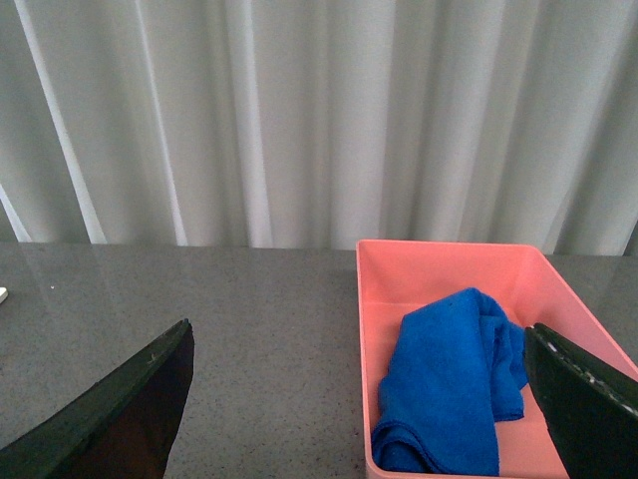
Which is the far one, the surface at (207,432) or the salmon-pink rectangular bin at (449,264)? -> salmon-pink rectangular bin at (449,264)
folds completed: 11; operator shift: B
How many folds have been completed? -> 11 folds have been completed.
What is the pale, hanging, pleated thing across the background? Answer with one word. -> Curtain
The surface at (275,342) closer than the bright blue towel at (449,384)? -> No
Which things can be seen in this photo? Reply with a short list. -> Bin, blue cloth, grey surface, curtain, gripper fingers
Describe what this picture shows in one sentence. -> A crumpled blue cloth lies in a pink bin on a dark grey surface in front of a pale curtain, with two dark gripper fingers at the edges.
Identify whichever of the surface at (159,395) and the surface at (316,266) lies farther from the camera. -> surface at (316,266)
